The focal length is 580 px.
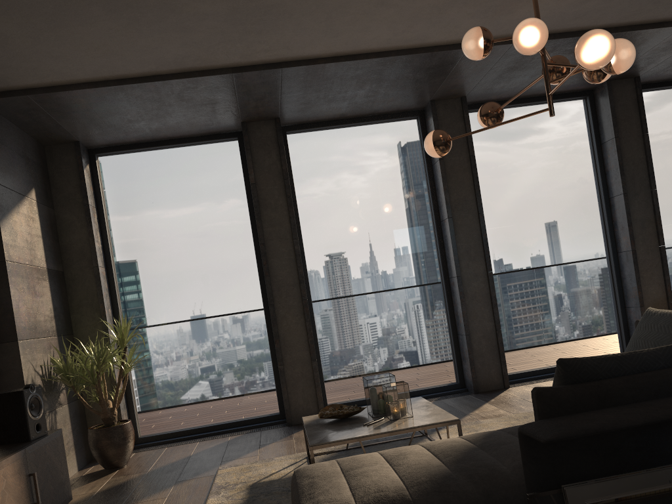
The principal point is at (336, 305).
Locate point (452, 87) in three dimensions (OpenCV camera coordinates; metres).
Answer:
(1.12, -2.09, 5.58)

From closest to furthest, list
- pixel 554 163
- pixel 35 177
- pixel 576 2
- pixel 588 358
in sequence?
pixel 588 358 → pixel 576 2 → pixel 35 177 → pixel 554 163

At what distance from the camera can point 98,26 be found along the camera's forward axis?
3.62m

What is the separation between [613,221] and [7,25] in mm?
5788

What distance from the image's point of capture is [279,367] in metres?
5.67

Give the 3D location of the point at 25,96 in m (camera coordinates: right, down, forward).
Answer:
(-2.32, -1.57, 4.34)

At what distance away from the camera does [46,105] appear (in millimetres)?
4576

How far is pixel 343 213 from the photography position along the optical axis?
19.9 ft

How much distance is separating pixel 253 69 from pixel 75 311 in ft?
9.22

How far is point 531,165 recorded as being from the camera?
6.28m

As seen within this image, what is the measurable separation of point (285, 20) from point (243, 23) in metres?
0.28

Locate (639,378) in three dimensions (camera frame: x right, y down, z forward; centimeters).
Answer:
(117, 28, 223)

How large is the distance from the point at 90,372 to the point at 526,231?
456 cm

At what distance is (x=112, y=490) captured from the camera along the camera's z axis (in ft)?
14.1

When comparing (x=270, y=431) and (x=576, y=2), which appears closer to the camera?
(x=576, y=2)

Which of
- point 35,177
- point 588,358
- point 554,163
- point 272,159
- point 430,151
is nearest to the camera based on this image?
point 588,358

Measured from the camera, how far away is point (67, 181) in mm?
5501

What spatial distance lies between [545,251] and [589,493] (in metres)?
4.63

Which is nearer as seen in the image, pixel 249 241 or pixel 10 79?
pixel 10 79

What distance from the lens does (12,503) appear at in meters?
3.18

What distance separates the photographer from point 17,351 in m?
4.30

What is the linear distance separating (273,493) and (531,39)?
118 inches

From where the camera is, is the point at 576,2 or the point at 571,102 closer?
the point at 576,2
